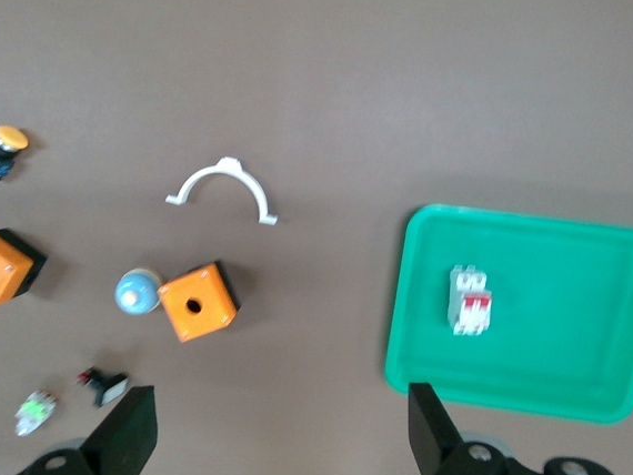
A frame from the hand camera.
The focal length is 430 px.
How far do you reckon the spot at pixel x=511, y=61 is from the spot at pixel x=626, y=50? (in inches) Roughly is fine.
They're about 5 inches apart.
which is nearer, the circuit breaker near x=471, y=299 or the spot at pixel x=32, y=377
Closer: the circuit breaker near x=471, y=299
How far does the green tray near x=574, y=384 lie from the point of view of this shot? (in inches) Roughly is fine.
I'd estimate 24 inches.
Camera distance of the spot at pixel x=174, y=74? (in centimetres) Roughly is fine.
About 56 centimetres.
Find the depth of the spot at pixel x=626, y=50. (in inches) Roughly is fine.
Approximately 20 inches.
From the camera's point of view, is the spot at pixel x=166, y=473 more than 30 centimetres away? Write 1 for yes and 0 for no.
1
